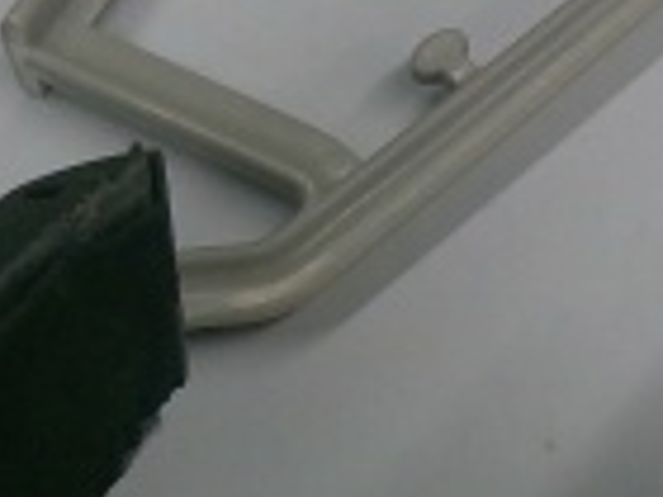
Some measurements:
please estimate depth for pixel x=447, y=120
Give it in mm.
Close to 166 mm.
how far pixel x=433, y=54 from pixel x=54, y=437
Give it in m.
The distance is about 0.108 m.
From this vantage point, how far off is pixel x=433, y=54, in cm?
The camera is 17.1 cm from pixel x=433, y=54.
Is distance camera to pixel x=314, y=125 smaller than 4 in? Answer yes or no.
no
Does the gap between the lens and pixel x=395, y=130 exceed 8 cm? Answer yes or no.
yes
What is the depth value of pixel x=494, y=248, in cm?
Somewhere near 15.6 cm.
